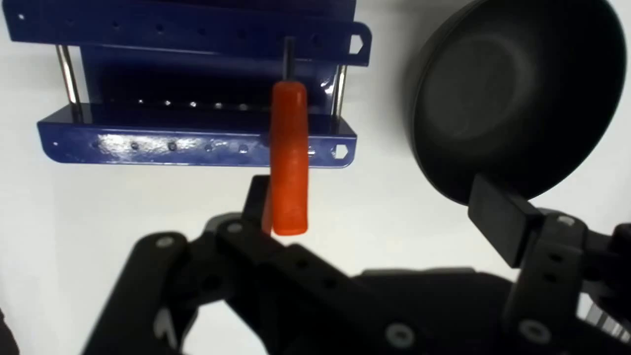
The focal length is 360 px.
From the viewpoint of this photo, the surface at (523, 154) is 12.8 inches away.
The estimated distance from the surface at (362, 260) to the surface at (66, 195) is 10.6 inches.
The camera's distance to the surface at (135, 155) comes out to 9.1 inches.
The distance from the camera to the surface at (362, 260) is 14.3 inches.
The surface at (362, 220) lies at a distance from the surface at (523, 154) of about 6.1 inches.
From the lens, the surface at (63, 132) is about 8.6 inches away.
The surface at (513, 249) has a depth from the camera of 5.1 inches.
The camera is separated from the surface at (66, 195) by 11.8 inches.
